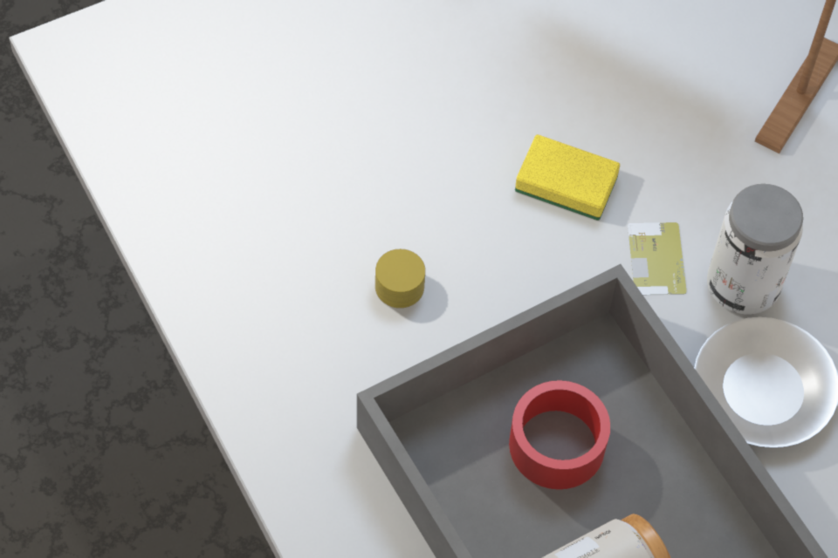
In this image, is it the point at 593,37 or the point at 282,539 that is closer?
the point at 282,539

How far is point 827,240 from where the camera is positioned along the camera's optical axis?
2.183 metres

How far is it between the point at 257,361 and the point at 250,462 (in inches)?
4.39

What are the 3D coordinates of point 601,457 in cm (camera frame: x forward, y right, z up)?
(201.8, 17.7, -17.3)

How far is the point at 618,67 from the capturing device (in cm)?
228.5

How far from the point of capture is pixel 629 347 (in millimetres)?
2110

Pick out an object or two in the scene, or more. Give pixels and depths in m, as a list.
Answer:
- plate (770,380): 2.095 m
- sponge (567,177): 2.180 m

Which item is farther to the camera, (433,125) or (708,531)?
(433,125)

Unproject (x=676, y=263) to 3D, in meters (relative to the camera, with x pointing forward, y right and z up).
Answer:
(2.163, 0.268, 0.016)

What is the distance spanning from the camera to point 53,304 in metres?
3.131

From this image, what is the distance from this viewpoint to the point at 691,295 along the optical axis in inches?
84.47

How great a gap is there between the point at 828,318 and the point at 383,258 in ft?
1.512

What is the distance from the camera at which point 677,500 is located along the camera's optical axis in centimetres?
202.8

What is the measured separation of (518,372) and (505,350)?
0.034m

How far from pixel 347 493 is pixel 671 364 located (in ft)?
1.116

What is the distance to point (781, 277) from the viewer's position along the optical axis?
208.2 centimetres

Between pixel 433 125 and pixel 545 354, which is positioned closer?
pixel 545 354

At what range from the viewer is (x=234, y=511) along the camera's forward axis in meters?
2.974
